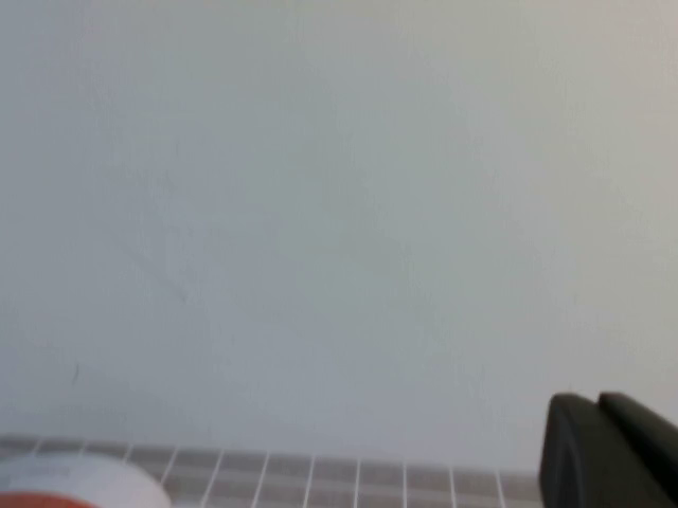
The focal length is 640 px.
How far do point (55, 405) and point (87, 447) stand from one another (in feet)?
0.181

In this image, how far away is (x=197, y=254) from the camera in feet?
1.971

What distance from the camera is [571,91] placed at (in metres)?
0.525

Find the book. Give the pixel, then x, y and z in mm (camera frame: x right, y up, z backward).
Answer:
(75, 483), at (-230, -190, -571)

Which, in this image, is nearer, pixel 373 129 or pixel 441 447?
pixel 373 129

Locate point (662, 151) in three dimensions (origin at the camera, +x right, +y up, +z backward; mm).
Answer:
(272, 97, -542)

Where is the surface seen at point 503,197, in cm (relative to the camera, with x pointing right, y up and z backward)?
(14.6, 6.2, -56.4)

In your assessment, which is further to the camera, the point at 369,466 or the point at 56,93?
the point at 369,466

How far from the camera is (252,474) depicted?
2.176 ft

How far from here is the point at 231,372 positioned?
0.658 metres

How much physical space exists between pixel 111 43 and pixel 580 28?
373 mm

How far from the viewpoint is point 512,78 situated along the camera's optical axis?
20.58 inches

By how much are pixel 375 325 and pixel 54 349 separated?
0.325 m

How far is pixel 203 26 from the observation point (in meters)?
0.519

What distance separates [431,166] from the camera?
0.555m

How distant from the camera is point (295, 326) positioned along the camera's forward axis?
630mm

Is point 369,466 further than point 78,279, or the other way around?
point 369,466

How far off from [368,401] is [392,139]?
276 millimetres
